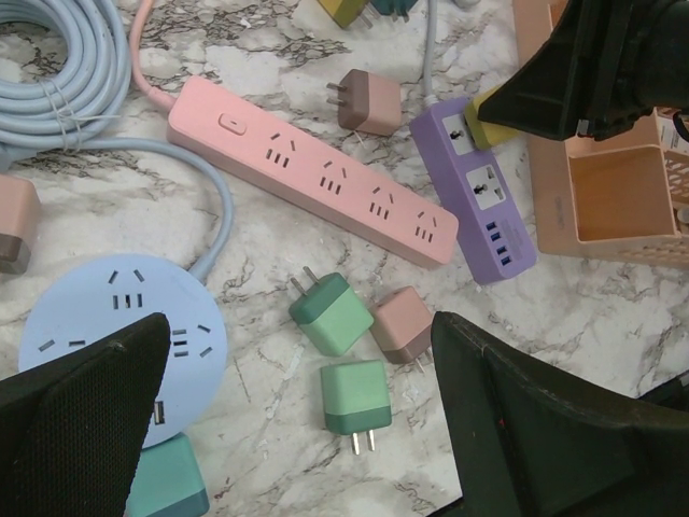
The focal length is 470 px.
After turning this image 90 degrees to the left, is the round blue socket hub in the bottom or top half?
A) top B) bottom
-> B)
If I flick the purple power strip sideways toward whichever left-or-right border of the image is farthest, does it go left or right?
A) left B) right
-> A)
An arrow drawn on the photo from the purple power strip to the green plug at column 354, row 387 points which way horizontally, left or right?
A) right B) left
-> B)
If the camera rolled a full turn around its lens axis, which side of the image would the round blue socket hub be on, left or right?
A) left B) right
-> A)
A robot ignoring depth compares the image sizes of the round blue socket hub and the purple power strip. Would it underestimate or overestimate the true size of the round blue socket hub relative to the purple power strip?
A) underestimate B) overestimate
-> B)
